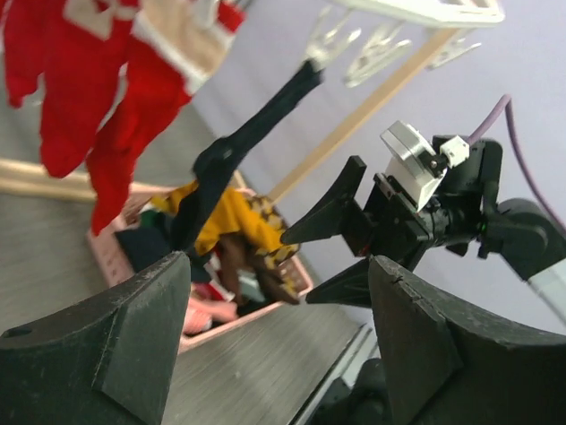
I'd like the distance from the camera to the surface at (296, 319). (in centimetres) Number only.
69.6
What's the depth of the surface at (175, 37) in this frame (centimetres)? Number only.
25.4
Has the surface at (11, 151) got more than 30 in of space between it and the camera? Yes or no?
no
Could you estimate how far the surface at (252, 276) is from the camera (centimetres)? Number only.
54.9
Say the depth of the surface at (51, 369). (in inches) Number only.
2.4
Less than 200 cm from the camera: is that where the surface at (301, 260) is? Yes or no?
yes
